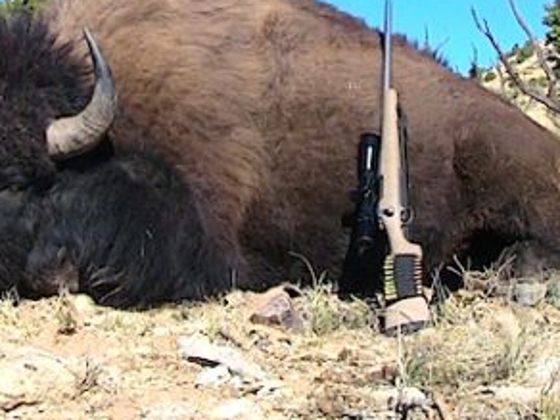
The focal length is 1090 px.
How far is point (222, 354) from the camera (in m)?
3.977
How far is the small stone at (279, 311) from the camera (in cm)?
479.7
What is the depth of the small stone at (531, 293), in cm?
575.0
